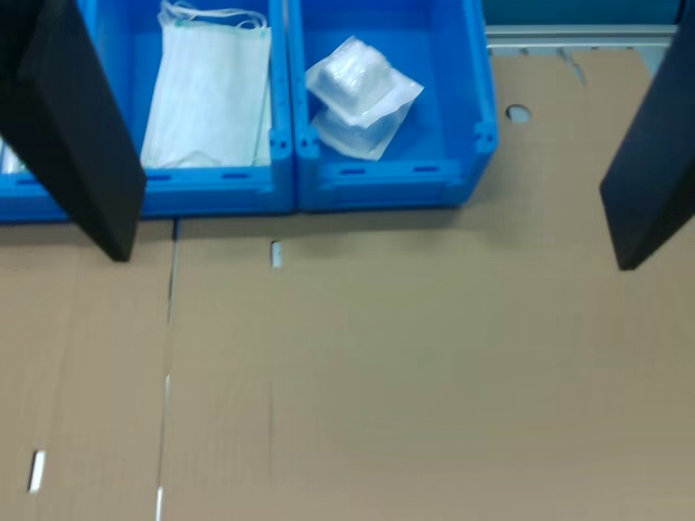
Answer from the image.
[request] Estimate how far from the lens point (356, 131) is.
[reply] Close to 586 mm.
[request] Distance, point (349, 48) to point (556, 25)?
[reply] Estimated: 301 mm.
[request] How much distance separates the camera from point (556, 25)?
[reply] Maybe 754 mm.
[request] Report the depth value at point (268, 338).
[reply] Somewhere near 508 mm.
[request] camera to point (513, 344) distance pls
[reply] Somewhere near 518 mm.
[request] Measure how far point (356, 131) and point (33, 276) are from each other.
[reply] I get 287 mm.
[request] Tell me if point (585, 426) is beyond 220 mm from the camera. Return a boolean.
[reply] True
